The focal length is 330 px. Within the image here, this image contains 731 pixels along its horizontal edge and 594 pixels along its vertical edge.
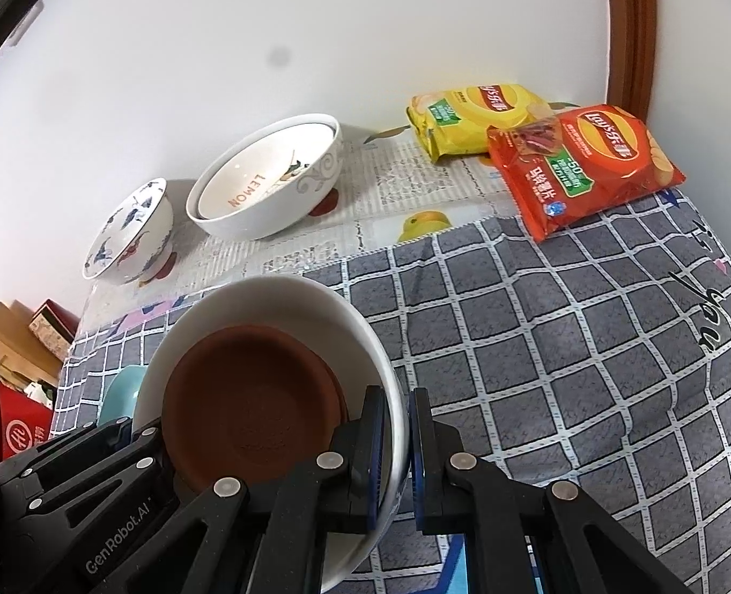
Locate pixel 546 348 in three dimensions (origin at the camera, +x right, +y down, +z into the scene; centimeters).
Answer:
(12.0, 3.4, 19.4)

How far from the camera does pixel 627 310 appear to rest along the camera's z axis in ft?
0.60

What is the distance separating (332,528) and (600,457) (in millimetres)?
175

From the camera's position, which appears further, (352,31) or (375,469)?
(352,31)

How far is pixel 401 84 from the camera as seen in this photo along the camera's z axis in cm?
37.4

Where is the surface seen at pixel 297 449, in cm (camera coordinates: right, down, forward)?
(-2.7, 5.7, 11.4)

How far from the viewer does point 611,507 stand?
12.4 cm

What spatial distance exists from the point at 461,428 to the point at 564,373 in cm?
7.6

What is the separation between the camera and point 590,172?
213 millimetres

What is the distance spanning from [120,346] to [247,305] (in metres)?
0.32

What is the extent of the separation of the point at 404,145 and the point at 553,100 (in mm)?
262

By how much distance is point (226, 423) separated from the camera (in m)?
0.12

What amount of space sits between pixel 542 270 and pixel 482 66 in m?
0.32

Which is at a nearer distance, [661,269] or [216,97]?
[661,269]

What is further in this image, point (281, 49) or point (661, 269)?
point (281, 49)

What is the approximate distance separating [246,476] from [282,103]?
43.0 cm

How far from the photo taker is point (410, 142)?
1.264 ft

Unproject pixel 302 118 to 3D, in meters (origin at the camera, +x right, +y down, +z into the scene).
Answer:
(-0.085, -0.229, 0.376)

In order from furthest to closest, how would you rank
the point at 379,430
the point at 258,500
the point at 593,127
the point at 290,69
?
1. the point at 290,69
2. the point at 593,127
3. the point at 379,430
4. the point at 258,500

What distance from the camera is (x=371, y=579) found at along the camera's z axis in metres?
0.15

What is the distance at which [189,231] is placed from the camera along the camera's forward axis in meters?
0.43

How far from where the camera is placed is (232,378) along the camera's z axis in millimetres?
124

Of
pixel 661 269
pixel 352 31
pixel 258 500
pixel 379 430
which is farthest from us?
pixel 352 31
